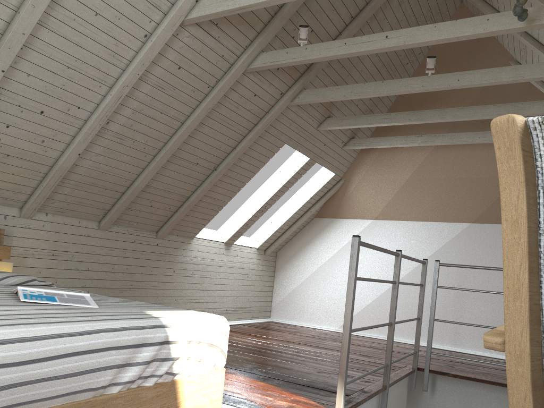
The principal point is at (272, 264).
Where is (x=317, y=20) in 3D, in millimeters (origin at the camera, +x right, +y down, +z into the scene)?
(293, -1573, 3009)

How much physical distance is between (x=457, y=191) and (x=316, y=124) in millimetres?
1630

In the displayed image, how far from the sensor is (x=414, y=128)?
4434 mm

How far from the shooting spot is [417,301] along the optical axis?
490 cm

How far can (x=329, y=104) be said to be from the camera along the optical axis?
3.84 m

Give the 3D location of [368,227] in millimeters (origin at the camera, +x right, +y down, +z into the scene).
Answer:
(1083, -414, 5217)

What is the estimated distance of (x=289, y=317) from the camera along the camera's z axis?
18.5ft

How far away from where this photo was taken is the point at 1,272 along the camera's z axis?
192cm

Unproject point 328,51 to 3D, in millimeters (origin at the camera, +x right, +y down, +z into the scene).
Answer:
(321, -1219, 2675)

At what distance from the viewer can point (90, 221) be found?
11.0ft

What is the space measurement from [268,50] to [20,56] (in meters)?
1.46

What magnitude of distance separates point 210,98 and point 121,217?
116 cm

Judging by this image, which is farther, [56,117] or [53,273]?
[53,273]

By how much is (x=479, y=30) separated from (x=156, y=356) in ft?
7.10

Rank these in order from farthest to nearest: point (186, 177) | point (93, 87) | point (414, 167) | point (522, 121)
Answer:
1. point (414, 167)
2. point (186, 177)
3. point (93, 87)
4. point (522, 121)

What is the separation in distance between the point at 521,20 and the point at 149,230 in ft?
9.49

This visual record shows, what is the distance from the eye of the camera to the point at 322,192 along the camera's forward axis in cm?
511

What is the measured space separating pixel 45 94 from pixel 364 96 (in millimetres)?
1990

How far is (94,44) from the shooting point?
232 cm

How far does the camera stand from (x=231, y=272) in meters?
4.95

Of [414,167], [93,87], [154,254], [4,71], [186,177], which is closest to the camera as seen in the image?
[4,71]

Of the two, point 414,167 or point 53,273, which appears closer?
point 53,273

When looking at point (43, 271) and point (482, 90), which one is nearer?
point (43, 271)
